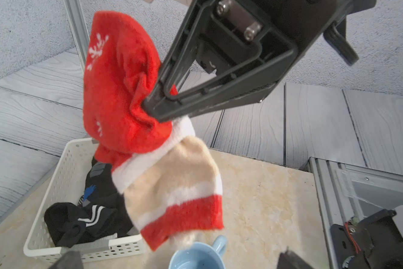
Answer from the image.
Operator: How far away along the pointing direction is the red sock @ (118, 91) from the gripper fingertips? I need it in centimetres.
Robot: 5.0 centimetres
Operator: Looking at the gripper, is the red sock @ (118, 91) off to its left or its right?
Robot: left
